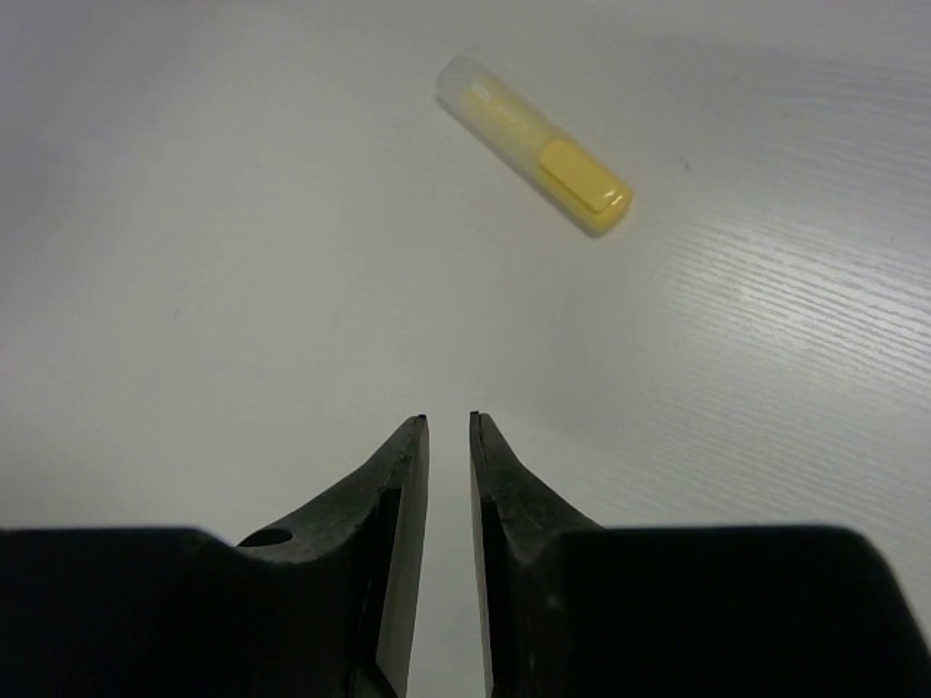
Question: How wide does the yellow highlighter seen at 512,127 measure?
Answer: 26mm

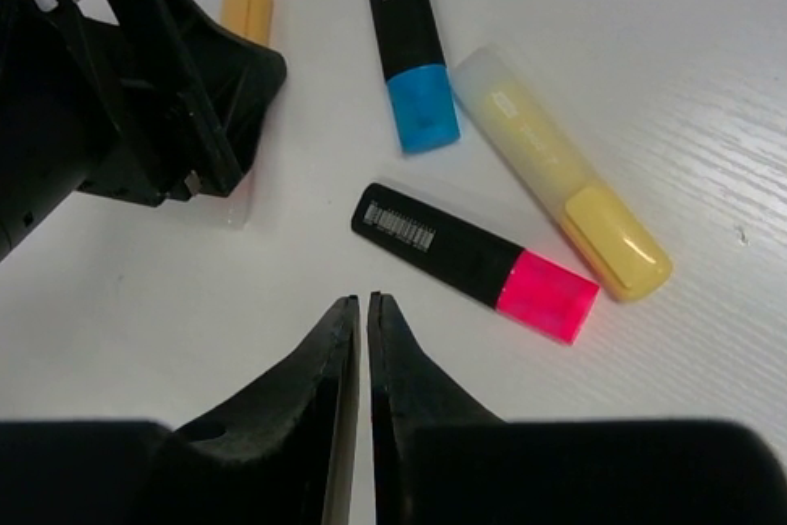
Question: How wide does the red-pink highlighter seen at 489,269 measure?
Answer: 26mm

